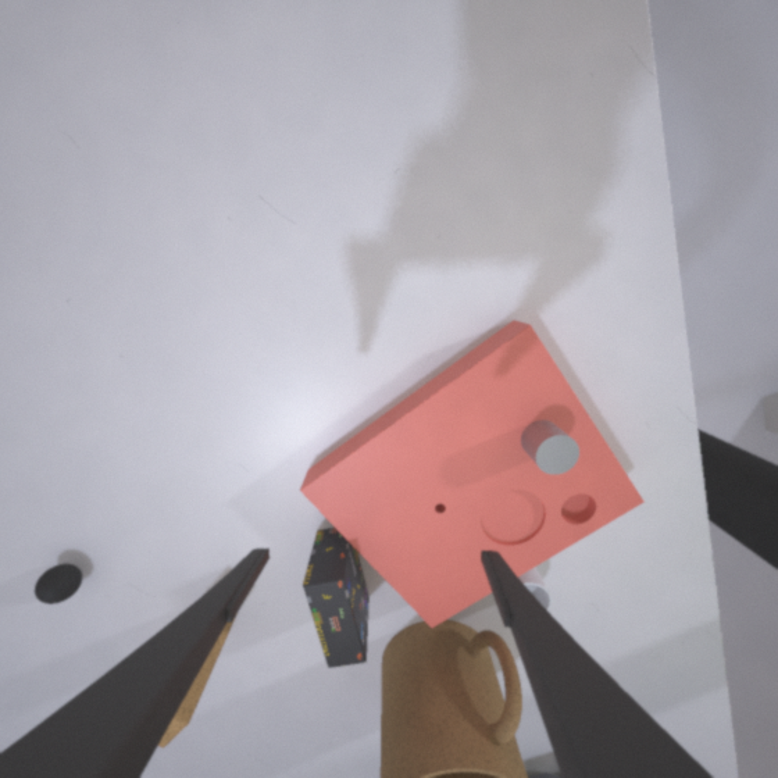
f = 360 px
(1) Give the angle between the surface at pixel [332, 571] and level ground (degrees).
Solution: 90
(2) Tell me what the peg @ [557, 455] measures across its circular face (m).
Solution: 0.024
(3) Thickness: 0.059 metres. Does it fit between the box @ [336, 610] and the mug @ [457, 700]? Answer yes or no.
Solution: No
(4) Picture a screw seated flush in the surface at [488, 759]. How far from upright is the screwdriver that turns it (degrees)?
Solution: 89
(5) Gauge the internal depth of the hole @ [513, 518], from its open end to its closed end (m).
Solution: 0.003
